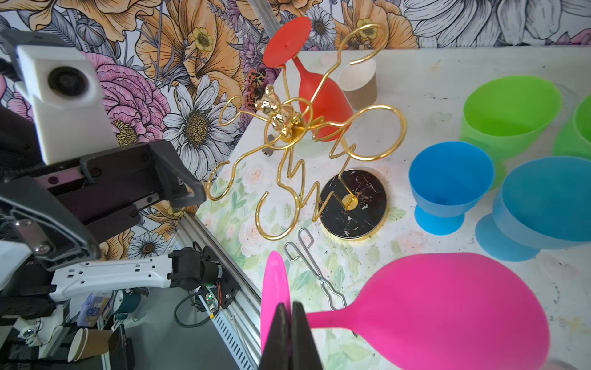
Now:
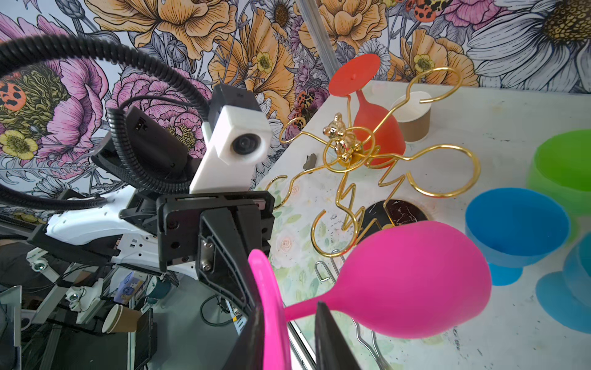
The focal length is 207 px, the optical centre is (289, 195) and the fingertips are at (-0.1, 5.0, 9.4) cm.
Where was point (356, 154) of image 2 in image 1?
[297, 128]
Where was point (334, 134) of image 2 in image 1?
[268, 109]
